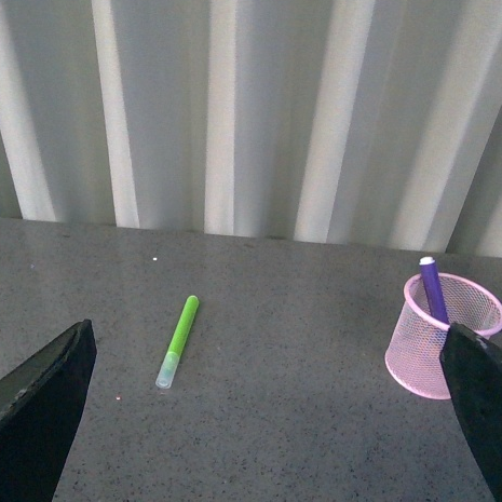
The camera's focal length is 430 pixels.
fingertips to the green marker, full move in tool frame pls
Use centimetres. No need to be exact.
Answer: left by 6, down by 25, forward by 25
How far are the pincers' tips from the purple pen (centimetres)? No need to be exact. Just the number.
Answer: 38
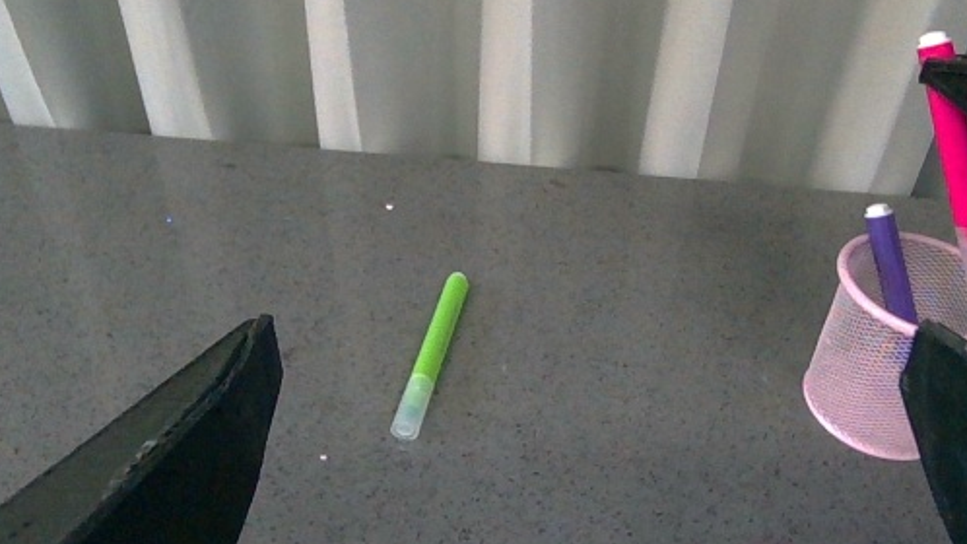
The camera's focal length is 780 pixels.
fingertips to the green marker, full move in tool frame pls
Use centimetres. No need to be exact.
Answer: left by 6, down by 25, forward by 25
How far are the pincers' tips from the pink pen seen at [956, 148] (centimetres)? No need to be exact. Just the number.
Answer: 31
